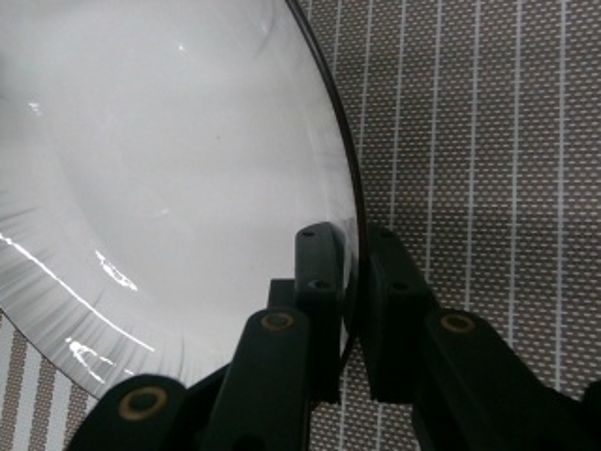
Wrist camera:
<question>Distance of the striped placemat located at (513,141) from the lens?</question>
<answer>From the viewpoint of this photo, the striped placemat located at (513,141) is 128 millimetres away.</answer>
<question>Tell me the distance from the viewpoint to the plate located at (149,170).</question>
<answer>The plate located at (149,170) appears at a camera distance of 149 millimetres.</answer>
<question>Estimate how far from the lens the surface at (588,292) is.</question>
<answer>In camera coordinates, the surface at (588,292) has a depth of 115 millimetres.</answer>
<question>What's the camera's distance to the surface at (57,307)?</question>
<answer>Looking through the camera, the surface at (57,307) is about 170 millimetres away.</answer>
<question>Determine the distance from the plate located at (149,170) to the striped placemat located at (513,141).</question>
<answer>The plate located at (149,170) and the striped placemat located at (513,141) sit about 124 millimetres from each other.</answer>
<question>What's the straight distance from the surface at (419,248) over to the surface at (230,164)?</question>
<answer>The estimated distance from the surface at (230,164) to the surface at (419,248) is 67 millimetres.</answer>
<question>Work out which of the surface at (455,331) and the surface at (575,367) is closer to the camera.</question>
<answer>In the comparison between the surface at (455,331) and the surface at (575,367), the closer to the camera is the surface at (455,331).</answer>
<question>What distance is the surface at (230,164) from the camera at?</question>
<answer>Along the camera's viewing axis, the surface at (230,164) is 122 millimetres out.</answer>
